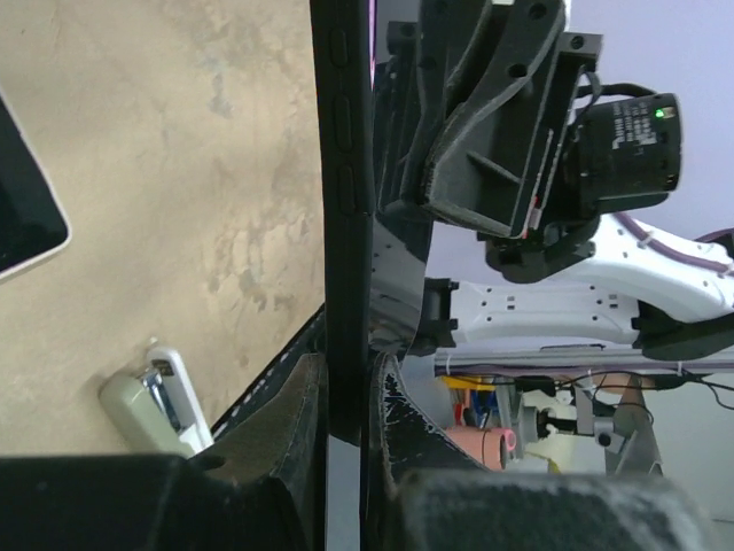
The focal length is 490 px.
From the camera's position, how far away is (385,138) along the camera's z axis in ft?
0.540

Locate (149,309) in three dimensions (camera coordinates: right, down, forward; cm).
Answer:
(-16.4, 2.6, 37.5)

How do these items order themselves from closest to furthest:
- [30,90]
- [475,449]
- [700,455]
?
[30,90] < [475,449] < [700,455]

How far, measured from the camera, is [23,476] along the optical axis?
3.4 centimetres

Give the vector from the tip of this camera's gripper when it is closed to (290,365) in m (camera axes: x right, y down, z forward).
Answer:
(-0.078, 0.071, 0.386)

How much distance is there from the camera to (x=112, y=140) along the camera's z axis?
35.7 cm

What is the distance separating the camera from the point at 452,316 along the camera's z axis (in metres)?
0.556

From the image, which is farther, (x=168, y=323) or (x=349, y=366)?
(x=168, y=323)

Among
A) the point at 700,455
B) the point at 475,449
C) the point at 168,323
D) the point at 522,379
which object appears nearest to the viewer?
the point at 168,323

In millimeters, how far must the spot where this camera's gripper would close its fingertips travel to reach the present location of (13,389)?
244

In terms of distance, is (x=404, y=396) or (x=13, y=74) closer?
(x=404, y=396)

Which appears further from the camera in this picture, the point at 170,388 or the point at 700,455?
the point at 700,455

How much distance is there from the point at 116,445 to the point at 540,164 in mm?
324

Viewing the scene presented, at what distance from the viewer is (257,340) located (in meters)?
0.489

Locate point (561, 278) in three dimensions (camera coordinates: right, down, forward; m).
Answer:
(0.150, 0.002, 0.376)

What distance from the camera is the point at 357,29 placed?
9.5cm

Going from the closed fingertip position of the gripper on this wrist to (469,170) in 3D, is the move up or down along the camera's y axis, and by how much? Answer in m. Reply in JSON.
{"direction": "up", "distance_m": 0.067}

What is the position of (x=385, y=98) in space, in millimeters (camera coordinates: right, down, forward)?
(7, -61, 170)

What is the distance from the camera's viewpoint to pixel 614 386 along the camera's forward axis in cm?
91.0

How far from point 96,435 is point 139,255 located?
0.423ft

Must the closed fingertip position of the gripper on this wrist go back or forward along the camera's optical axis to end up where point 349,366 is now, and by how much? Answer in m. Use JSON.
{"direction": "back", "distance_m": 0.031}

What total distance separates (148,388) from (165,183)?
16.3 cm

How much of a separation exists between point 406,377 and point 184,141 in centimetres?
53.2

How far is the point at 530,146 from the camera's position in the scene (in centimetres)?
20.9

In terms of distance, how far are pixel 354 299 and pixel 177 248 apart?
327mm

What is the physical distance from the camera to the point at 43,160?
1.018ft

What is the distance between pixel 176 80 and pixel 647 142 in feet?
1.182
